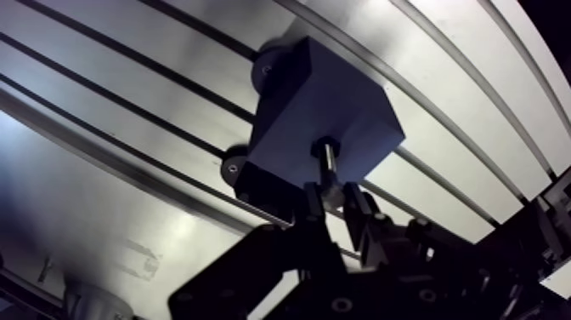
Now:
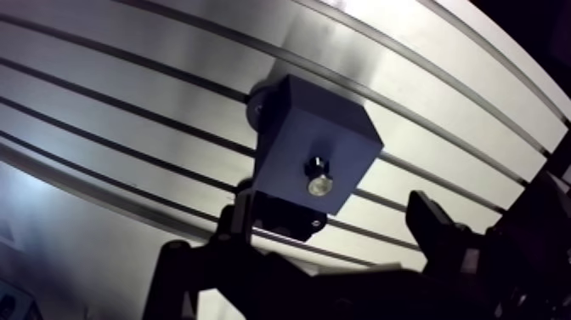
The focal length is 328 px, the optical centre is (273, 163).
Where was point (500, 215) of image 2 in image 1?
[492, 228]
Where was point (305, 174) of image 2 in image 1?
[311, 153]
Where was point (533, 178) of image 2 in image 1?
[534, 197]
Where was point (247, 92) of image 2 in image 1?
[257, 49]
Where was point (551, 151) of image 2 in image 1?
[557, 173]
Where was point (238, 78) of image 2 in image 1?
[249, 32]
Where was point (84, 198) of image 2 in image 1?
[59, 143]
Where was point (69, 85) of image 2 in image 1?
[58, 16]
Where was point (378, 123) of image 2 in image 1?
[397, 110]
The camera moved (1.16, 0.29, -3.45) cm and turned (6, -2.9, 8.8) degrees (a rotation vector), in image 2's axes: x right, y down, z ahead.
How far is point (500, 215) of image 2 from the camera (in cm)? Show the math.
Same point in image 1: (492, 228)
Lens distortion: too large to triangulate
Depth by eye ≈ 35.9 cm
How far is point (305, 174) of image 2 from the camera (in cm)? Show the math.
Same point in image 1: (311, 153)
Lens distortion: small
Without the rotation = (311, 153) rotated by (-6, 2.9, -8.8) degrees = (329, 180)
Disparity in x = 329 − 305 = 24 px
Pixels from centre = 329 − 273 = 56 px
Depth = (focal length × move right − pixels from centre × move ahead) / disparity = (328 × 1.16 − 56 × (-3.45)) / 24 = (380.48 − (-193.2)) / 24 = 573.68 / 24 = 23.9 cm
